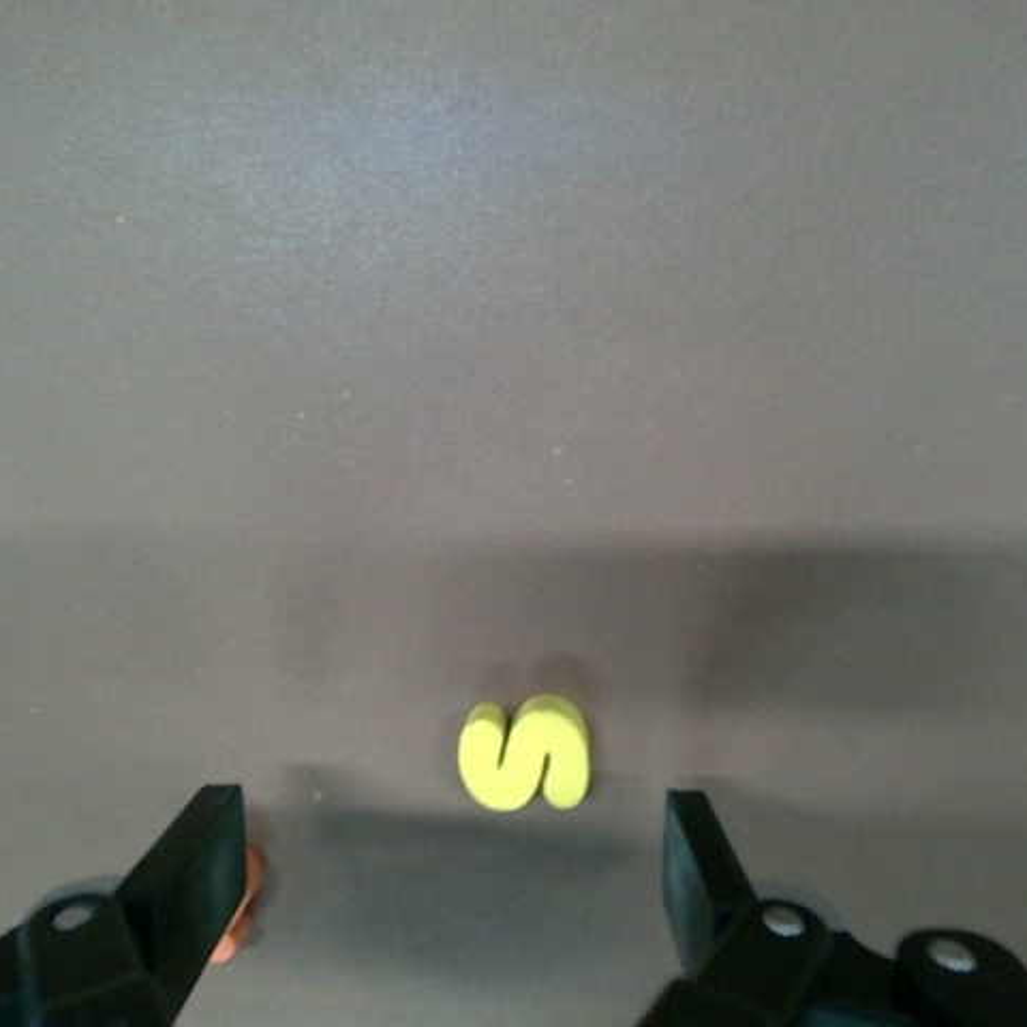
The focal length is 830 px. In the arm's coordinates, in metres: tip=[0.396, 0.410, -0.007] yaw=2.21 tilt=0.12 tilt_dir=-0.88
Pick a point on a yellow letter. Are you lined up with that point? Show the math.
Yellow letter: pixel (501, 760)
Spot straight below the gripper: (464, 805)
Gap right in the image: about 0.009 m
Gap up in the image: about 0.013 m
Image right, in the arm's axes = (cos(yaw), sin(yaw)) = (cos(2.21), sin(2.21)) = (-0.597, 0.803)
Image up, in the arm's axes = (-sin(yaw), cos(yaw)) = (-0.803, -0.597)
Move = gap right * image right + gap up * image up = 0.009 * (-0.597, 0.803) + 0.013 * (-0.803, -0.597) = (-0.016, -0.001) m
Goal = tip + move = (0.396, 0.410) + (-0.016, -0.001) = (0.380, 0.409) m
Distance to move = sqrt((-0.016)^2 + (-0.001)^2) = 0.016 m
Lined up (within 0.02 m)? 0.016 < 0.02, so yes
